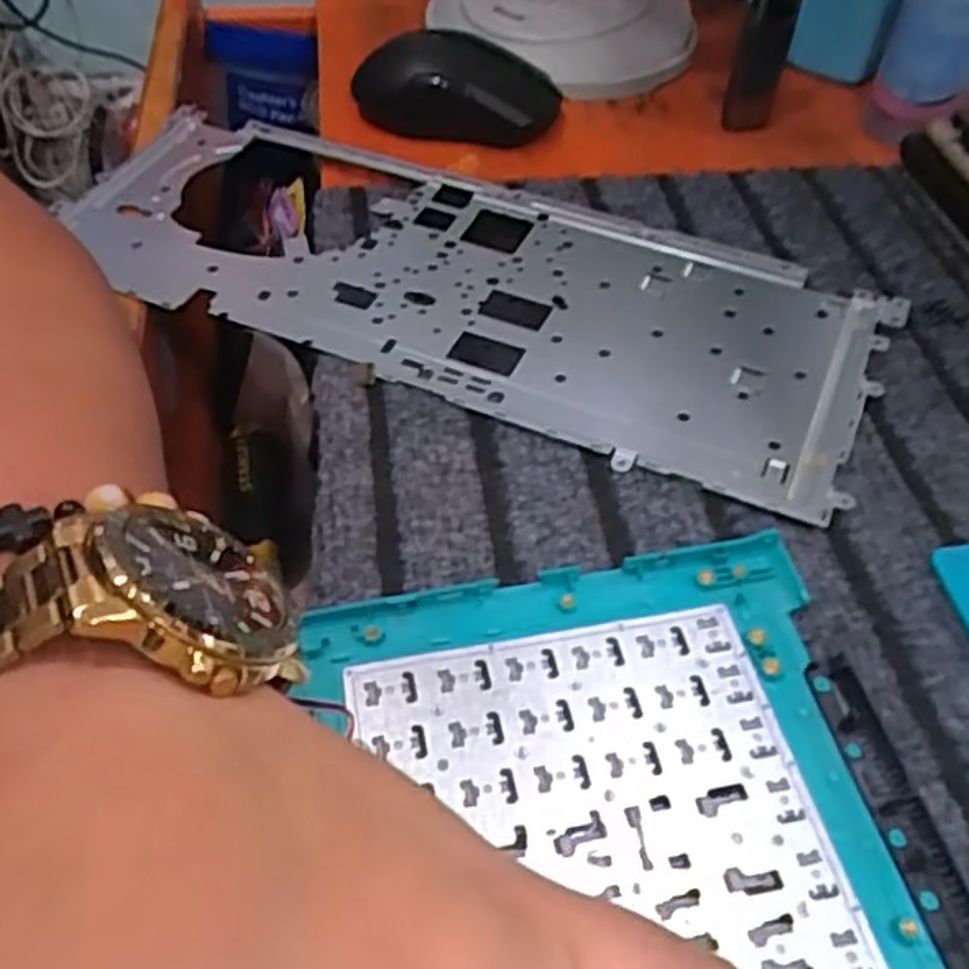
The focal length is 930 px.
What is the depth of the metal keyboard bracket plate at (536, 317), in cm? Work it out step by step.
Endpoints: (62, 206), (858, 433)
Real span ≈ 34.0 cm
Apparent span = √((858 - 62)² + (433 - 206)²) = 828 px
Depth = focal length × real span / apparent span = 930 × 34.0 / 828 = 38.2 cm
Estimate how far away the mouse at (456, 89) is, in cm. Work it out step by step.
Endpoints: (352, 76), (562, 100)
Real span ≈ 10.8 cm
Apparent span = √((562 - 352)² + (100 - 76)²) = 211 px
Depth = focal length × real span / apparent span = 930 × 10.8 / 211 = 47.6 cm
